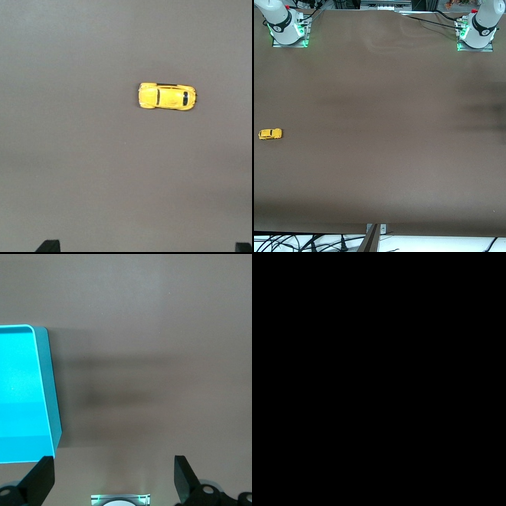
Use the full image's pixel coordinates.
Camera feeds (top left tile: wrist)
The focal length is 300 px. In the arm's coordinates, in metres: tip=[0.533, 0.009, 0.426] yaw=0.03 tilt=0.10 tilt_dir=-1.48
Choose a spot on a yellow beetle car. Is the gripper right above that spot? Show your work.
Yellow beetle car: at (166, 96)
Going straight down, the gripper lands at: (160, 124)
Error right in the image ≈ 0.013 m
Error up in the image ≈ 0.056 m
Image right, in the arm's axes = (cos(yaw), sin(yaw)) = (cos(0.03), sin(0.03)) = (1.000, 0.030)
Image up, in the arm's axes = (-sin(yaw), cos(yaw)) = (-0.030, 1.000)
Move = error right × image right + error up × image up = 0.013 × (1.000, 0.030) + 0.056 × (-0.030, 1.000) = (0.011, 0.056) m
Goal = tip + move = (0.533, 0.009) + (0.011, 0.056) = (0.544, 0.065) m
Distance to move = √(0.011² + 0.056²) = 0.057 m
Lined up (within 0.02 m)? 0.057 ≥ 0.02, so no
